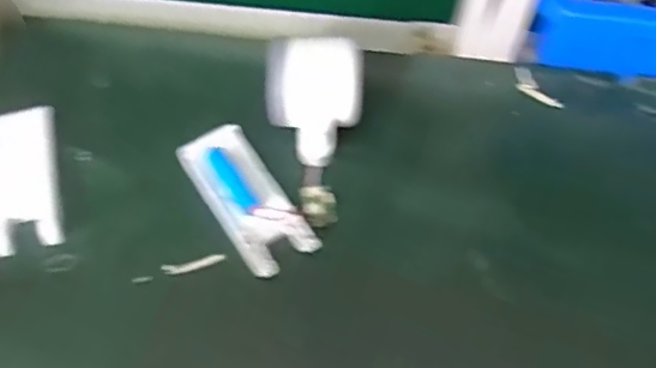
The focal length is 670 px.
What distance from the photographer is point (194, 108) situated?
0.475 m

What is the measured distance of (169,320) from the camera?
1.305 feet

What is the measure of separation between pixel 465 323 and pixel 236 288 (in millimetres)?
141

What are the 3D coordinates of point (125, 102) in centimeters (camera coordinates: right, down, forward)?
(-14.0, -5.6, 46.3)

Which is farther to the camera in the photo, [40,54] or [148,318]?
[40,54]

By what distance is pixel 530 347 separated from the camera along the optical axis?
1.331 feet

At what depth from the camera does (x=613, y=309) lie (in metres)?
0.403

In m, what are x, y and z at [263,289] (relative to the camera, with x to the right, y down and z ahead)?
(-0.038, 0.062, 0.397)

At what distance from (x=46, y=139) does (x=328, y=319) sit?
22.3cm

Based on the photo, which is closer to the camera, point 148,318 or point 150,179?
point 148,318

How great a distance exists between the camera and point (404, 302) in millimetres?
412

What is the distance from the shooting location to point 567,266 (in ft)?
1.369

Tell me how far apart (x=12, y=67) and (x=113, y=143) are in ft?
0.309

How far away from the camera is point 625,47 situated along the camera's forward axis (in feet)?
1.442

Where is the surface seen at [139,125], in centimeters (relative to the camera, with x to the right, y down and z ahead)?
(-12.9, -4.0, 45.9)

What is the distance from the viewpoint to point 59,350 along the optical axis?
391 millimetres

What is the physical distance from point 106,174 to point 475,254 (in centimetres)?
24.4

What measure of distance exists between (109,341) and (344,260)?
0.145 metres

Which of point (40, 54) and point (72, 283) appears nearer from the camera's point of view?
point (72, 283)

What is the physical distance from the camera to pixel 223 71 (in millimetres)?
491

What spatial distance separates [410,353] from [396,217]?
0.082m
